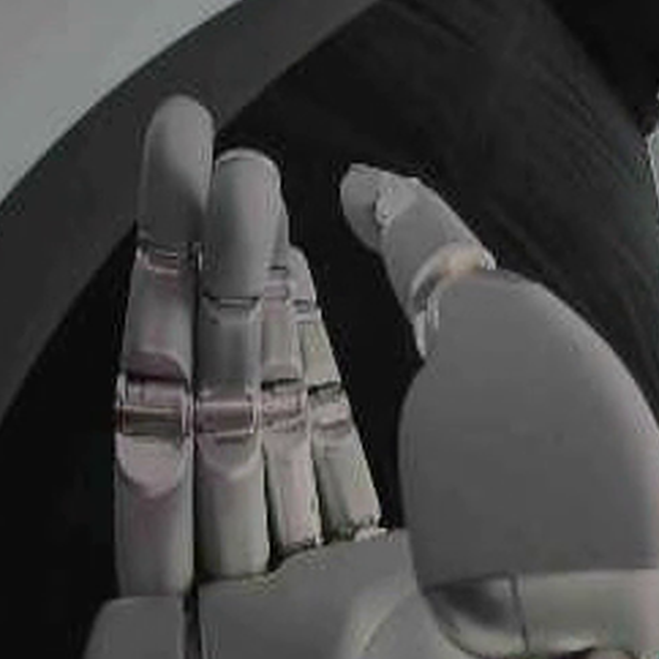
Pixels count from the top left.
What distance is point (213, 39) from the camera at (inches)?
10.2
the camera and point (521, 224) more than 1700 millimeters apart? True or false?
False.
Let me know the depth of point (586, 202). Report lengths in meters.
1.227
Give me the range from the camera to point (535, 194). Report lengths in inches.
43.9
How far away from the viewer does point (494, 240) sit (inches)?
38.3
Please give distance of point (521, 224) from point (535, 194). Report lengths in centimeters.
17.4
